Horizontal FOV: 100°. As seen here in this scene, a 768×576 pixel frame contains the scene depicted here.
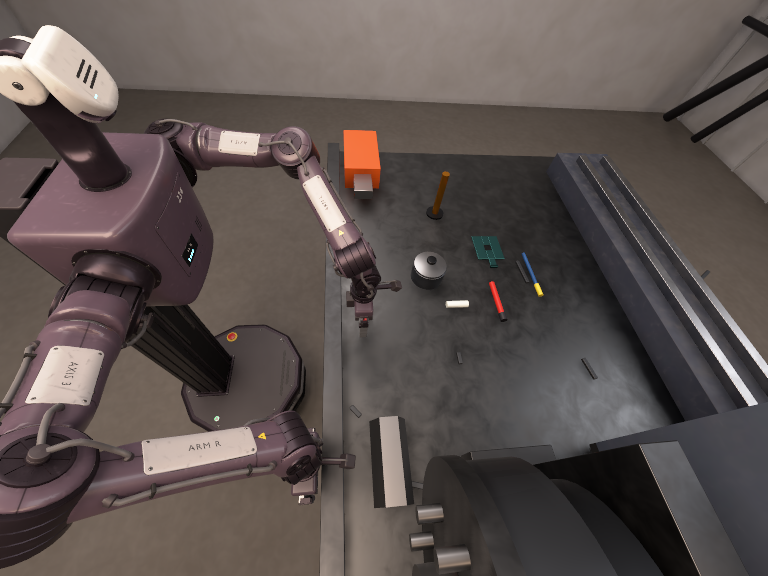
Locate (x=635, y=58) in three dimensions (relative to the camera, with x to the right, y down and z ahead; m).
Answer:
(2.562, -2.338, 3.280)

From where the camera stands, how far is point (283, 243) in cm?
223.2

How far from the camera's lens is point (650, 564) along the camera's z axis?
1.241ft

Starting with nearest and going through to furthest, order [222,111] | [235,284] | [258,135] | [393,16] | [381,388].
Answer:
[258,135] → [381,388] → [235,284] → [393,16] → [222,111]

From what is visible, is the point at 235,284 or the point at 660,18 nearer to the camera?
the point at 235,284

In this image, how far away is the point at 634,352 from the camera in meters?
1.010

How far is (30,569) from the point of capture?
1.242 m

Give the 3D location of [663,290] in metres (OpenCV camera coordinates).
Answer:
(0.882, 0.008, 1.016)

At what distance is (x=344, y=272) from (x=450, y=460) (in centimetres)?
40.2

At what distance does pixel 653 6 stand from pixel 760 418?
162.48 inches

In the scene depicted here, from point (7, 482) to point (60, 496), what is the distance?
0.039 meters

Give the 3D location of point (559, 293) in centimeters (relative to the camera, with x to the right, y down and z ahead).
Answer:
(60.7, 1.9, 111.3)

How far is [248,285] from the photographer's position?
2.023 meters

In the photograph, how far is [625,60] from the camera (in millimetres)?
3288

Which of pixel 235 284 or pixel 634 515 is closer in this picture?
pixel 634 515

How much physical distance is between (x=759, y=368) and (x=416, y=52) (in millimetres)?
3381

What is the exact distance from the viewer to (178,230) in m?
0.651

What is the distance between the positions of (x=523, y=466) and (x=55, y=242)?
798mm

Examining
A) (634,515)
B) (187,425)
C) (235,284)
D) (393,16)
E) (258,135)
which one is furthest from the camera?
(393,16)

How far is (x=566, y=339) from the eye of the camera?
3.329 ft

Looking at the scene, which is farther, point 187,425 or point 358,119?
point 358,119

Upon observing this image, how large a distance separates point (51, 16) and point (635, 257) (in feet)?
14.576

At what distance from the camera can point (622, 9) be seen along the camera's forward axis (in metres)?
2.924
